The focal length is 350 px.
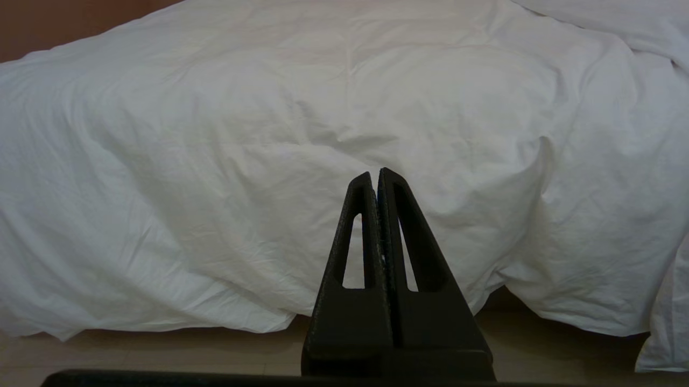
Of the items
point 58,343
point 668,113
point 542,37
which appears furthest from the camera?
point 58,343

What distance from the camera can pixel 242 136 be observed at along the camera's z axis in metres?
0.526

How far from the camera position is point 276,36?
0.760 m

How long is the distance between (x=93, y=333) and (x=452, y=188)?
93.5 centimetres

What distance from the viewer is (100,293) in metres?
0.600

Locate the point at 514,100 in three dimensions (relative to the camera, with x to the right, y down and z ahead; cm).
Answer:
(24.9, -14.5, 51.9)

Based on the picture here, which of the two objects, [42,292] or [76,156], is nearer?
[76,156]

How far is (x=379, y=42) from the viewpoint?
0.694 m

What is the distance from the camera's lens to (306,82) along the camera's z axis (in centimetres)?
55.2

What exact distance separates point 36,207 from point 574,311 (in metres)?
0.904

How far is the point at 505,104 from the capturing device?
1.695 ft

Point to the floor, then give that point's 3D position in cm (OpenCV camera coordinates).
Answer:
(161, 354), at (-43.6, 37.1, 82.7)

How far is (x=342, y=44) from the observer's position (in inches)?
27.56

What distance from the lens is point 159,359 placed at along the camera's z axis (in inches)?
32.17

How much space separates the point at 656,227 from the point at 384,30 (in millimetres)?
610

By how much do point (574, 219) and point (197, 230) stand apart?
22.50 inches

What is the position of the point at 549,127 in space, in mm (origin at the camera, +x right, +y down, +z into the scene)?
(286, -100, 493)

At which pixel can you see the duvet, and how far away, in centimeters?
(268, 161), 52.5 centimeters

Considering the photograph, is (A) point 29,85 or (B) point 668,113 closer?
(B) point 668,113
